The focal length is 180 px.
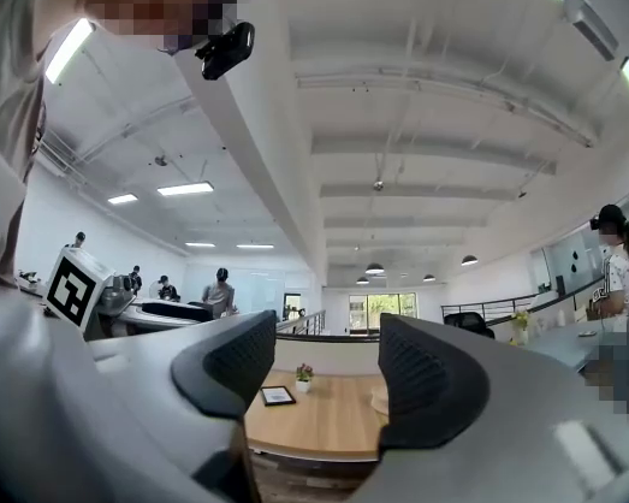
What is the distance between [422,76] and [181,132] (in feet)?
11.83

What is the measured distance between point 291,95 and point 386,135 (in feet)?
5.27

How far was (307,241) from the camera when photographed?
117.16 inches

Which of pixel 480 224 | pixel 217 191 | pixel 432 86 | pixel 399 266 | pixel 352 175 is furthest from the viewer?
pixel 399 266

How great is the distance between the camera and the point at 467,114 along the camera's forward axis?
1.70 meters

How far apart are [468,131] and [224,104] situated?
132.18 inches

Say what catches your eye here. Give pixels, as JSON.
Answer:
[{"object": "table", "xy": [314, 422]}]

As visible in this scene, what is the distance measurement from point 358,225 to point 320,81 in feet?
13.63

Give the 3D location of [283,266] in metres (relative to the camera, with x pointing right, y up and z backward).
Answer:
(-1.094, -0.532, -6.403)

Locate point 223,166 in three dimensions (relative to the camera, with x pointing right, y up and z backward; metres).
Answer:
(-1.859, 1.660, -3.251)

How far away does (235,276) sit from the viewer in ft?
20.81

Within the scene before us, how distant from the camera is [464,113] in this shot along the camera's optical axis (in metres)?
1.70

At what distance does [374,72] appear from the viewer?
130.6 cm

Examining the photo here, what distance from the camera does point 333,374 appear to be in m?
1.21

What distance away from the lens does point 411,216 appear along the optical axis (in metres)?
4.90

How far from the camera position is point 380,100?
1815 mm

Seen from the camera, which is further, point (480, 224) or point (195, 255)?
point (195, 255)

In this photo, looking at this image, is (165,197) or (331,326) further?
(331,326)
